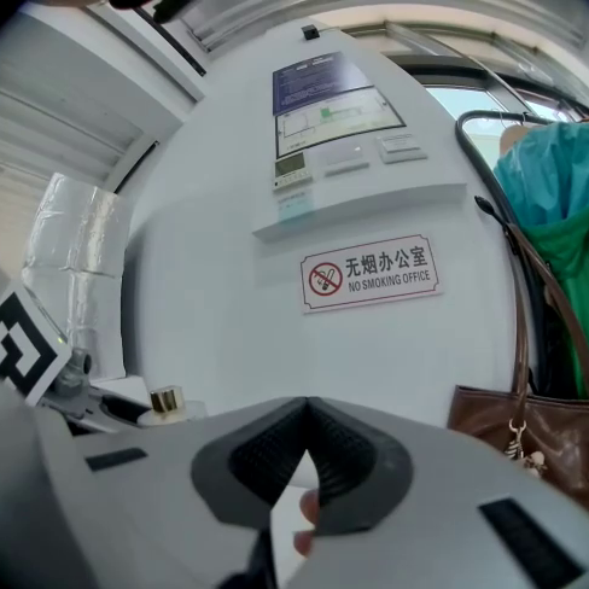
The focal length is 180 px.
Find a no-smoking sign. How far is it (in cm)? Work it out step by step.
Pixel: (371, 276)
Opposite edges: (302, 283), (434, 263)
Size in the image = sqrt((434 - 302)**2 + (283 - 263)**2) = 134 px
Real size ~ 24.6 cm
Distance from the camera = focal length * real size / size in the image = 180 * 24.6 / 134 = 33.0 cm
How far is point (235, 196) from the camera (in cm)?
43.4
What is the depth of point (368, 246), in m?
0.318
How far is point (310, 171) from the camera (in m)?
0.312
